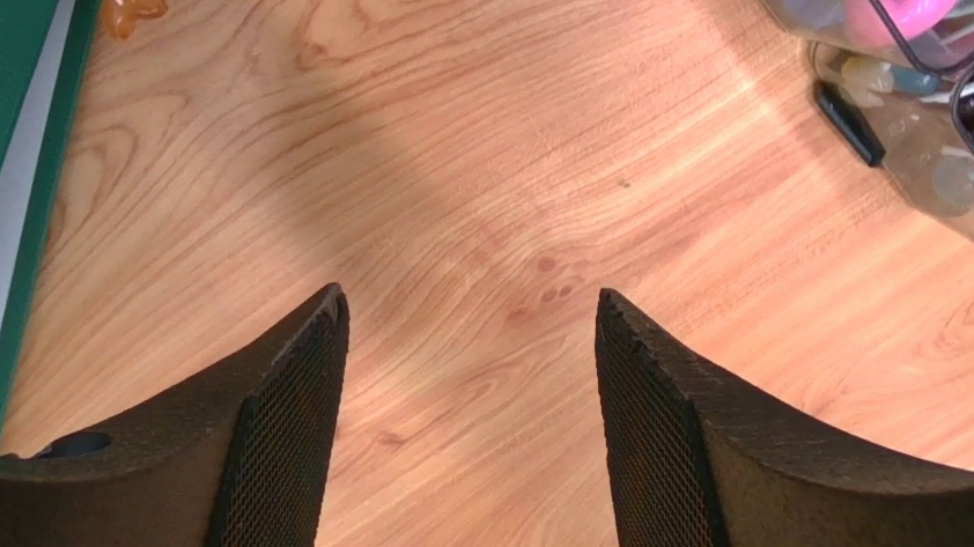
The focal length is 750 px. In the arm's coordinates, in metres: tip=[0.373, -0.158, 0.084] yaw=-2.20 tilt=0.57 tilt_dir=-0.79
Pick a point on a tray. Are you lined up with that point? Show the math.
Tray: at (941, 26)
Going straight down, the gripper lands at: (446, 191)
Error right in the image ≈ 0.128 m
Error up in the image ≈ 0.050 m
Image right, in the arm's axes = (cos(yaw), sin(yaw)) = (cos(-2.20), sin(-2.20)) = (-0.589, -0.808)
Image up, in the arm's axes = (-sin(yaw), cos(yaw)) = (0.808, -0.589)
Move = error right · image right + error up · image up = 0.128 · (-0.589, -0.808) + 0.050 · (0.808, -0.589) = (-0.035, -0.133) m
Goal = tip + move = (0.373, -0.158) + (-0.035, -0.133) = (0.338, -0.291) m
Length of the move = √((-0.035)² + (-0.133)²) = 0.138 m
Lined up (within 0.02 m)? 0.138 ≥ 0.02, so no
